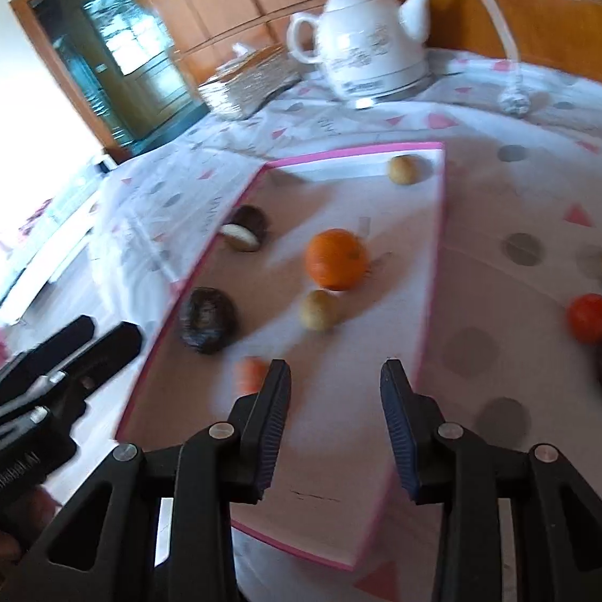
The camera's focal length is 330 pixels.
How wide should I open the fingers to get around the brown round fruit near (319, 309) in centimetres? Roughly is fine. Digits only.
2
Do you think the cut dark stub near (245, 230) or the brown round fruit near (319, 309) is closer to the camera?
brown round fruit
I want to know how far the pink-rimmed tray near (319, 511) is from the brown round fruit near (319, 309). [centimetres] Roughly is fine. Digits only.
12
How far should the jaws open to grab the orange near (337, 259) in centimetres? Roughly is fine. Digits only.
4
